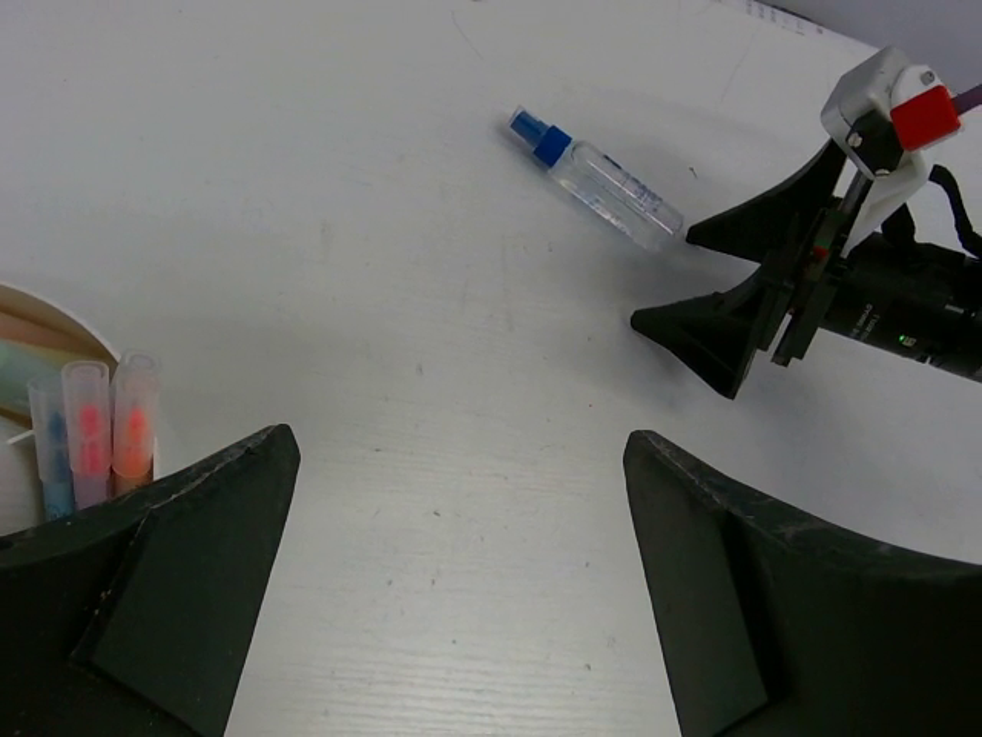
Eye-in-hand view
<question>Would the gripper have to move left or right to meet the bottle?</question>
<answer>right</answer>
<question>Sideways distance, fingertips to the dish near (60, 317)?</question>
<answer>14.6 cm left</answer>
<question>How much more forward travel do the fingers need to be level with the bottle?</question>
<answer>about 25.9 cm</answer>
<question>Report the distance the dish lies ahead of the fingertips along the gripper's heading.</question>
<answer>about 7.0 cm</answer>
